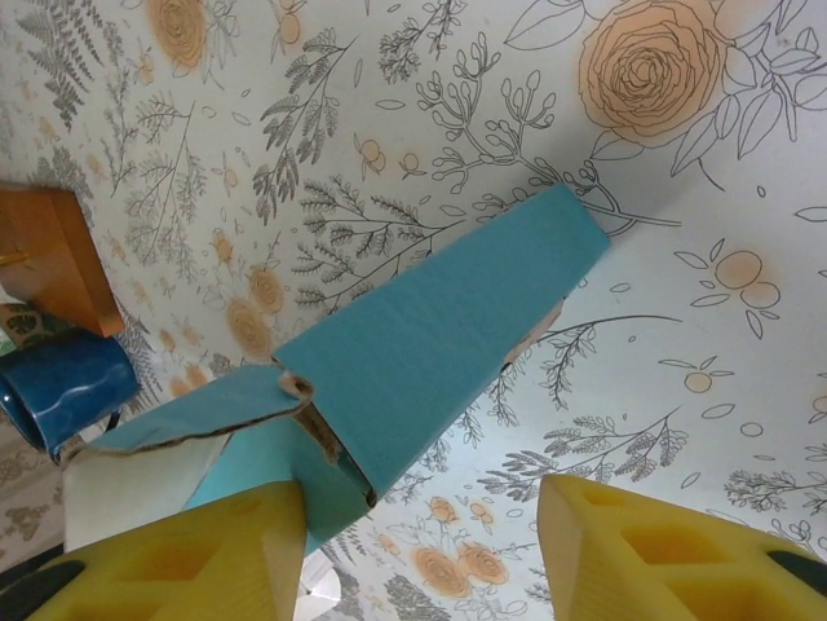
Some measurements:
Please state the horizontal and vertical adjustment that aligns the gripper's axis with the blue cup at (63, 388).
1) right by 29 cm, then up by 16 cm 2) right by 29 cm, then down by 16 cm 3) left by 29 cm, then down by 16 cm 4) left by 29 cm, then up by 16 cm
3)
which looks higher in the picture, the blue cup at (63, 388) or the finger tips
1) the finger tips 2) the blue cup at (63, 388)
2)
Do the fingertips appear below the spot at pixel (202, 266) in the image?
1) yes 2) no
1)
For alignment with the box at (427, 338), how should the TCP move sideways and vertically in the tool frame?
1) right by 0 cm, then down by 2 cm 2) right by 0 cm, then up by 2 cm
2)
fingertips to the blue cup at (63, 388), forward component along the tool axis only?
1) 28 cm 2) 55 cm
1)
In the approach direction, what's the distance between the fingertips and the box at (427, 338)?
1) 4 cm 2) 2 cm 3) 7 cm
2)
